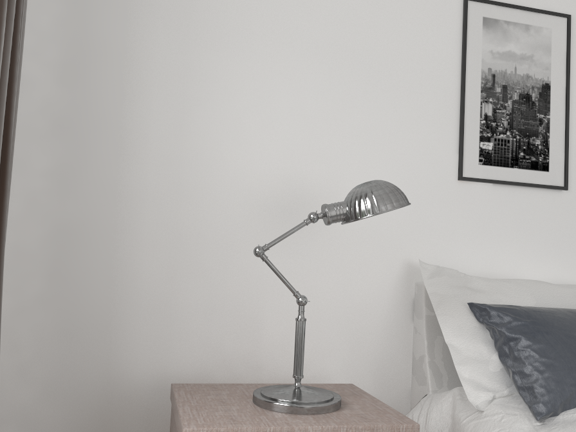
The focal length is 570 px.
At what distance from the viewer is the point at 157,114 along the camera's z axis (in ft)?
7.05

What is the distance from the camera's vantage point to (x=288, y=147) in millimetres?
2273

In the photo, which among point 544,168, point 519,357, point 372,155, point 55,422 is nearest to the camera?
point 519,357

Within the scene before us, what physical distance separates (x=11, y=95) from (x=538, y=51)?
2192 mm

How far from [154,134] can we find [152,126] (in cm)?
3

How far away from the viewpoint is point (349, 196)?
1786 mm

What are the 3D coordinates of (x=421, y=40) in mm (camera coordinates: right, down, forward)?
(569, -751, 2454)

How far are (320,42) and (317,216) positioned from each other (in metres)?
0.91

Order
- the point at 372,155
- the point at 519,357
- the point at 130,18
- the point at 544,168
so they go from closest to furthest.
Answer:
the point at 519,357, the point at 130,18, the point at 372,155, the point at 544,168

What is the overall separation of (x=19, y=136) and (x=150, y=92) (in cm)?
49

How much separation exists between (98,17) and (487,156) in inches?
66.3

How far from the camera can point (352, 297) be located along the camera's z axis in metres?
2.30

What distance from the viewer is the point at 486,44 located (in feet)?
8.30

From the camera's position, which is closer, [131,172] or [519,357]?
[519,357]

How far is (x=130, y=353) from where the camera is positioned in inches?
81.4

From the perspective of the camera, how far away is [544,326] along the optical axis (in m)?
1.91

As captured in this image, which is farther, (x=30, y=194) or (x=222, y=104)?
(x=222, y=104)

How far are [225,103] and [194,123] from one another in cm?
15

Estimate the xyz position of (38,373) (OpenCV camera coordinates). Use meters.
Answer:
(-0.87, 0.55, 1.99)

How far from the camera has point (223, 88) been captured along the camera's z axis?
2.22m

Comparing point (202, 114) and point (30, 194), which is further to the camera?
point (202, 114)

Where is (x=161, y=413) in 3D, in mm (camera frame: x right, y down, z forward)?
(-463, 724, 2084)

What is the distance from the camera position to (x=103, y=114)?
210 centimetres
